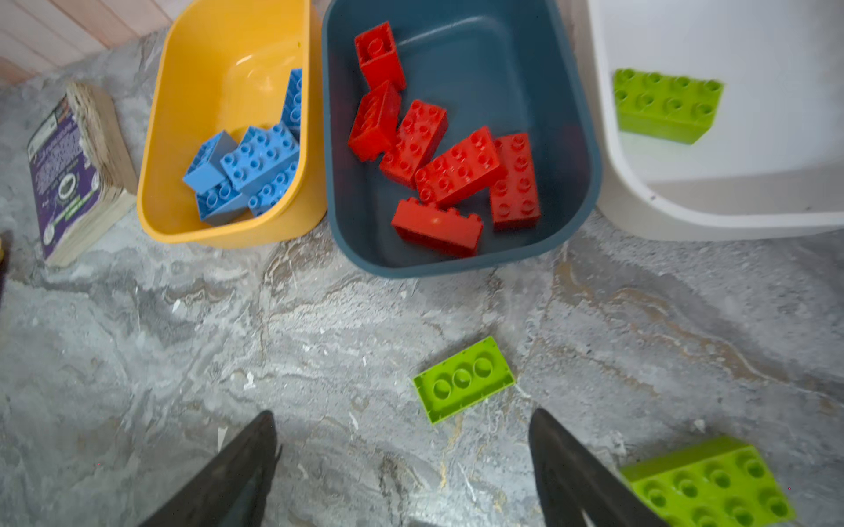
Operator: To move the white container at column 731, row 165 away from the middle of the image, do I slide it right or left?
Robot: right
Operator: After the wrist spins the camera 360 degrees about its viewing axis, where does the lime green lego at column 666, row 106 appear, right or left?
Robot: right
